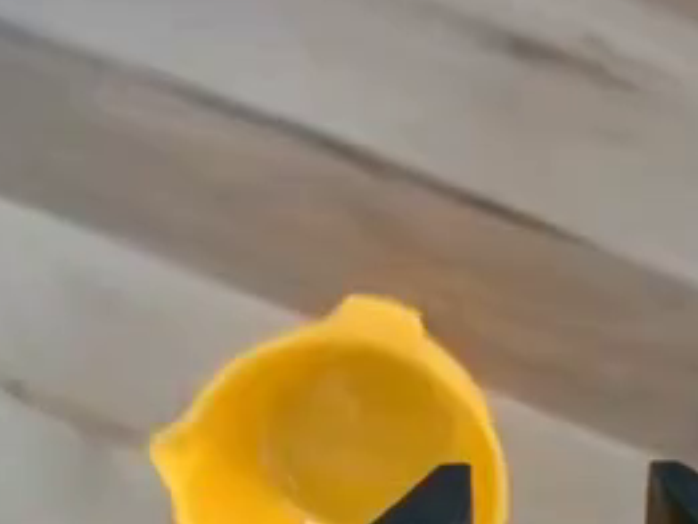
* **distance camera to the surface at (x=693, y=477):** 3.7 in.
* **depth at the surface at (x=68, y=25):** 8.8 in.
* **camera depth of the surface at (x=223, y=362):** 9.0 in.
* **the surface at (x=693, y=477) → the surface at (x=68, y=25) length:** 7.2 in.
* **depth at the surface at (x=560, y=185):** 8.2 in.
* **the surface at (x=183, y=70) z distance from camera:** 8.7 in.
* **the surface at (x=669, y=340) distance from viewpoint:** 8.2 in.
